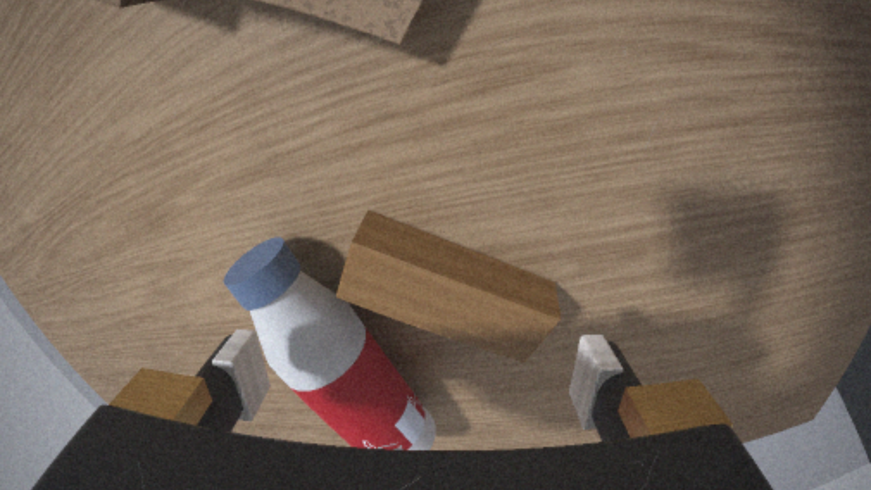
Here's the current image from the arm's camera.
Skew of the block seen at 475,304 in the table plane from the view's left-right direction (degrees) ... 21 degrees
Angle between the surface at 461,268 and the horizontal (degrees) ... 90 degrees
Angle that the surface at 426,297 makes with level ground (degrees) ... 0 degrees
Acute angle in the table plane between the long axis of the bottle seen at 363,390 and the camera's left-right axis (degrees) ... 67 degrees
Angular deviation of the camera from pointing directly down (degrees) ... 36 degrees
